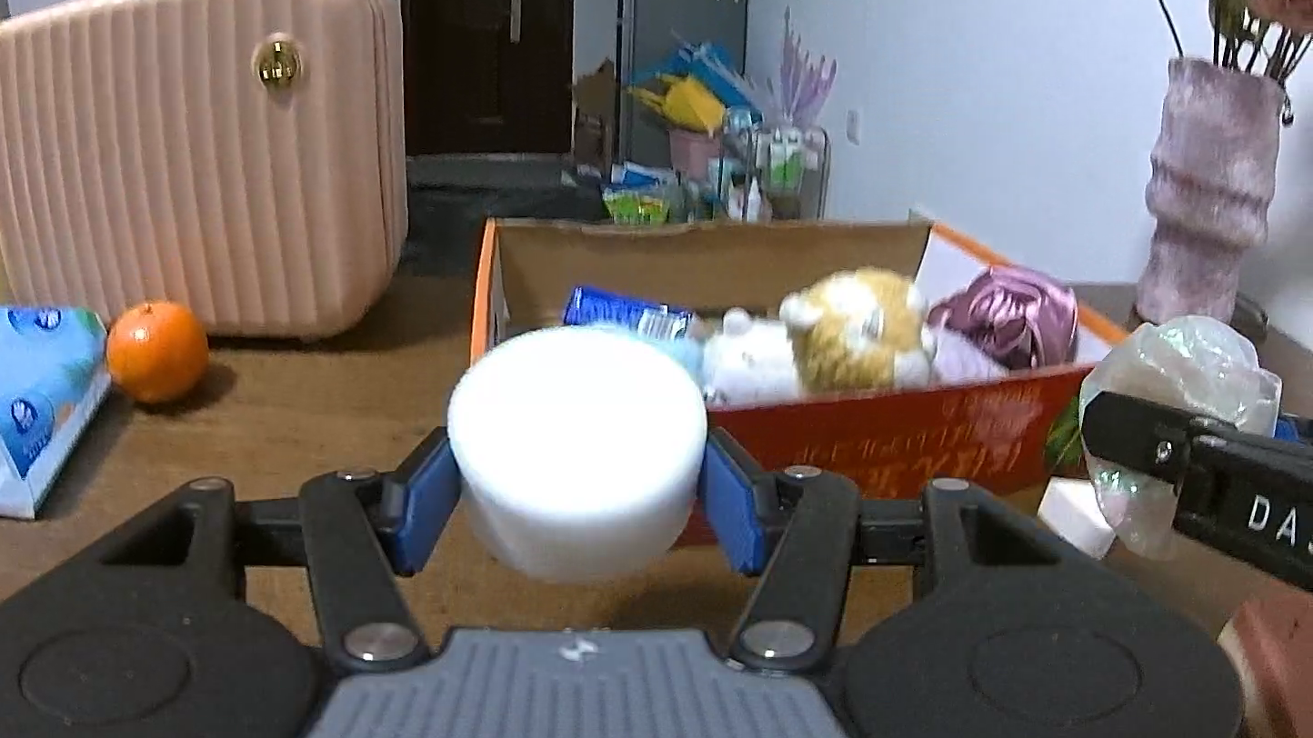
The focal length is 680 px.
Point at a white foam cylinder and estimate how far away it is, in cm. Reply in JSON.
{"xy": [577, 431], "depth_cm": 13.8}
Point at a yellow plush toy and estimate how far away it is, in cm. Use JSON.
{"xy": [856, 328], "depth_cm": 23.7}
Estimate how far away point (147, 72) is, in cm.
33.1
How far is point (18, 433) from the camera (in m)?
0.225
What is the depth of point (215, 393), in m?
0.353
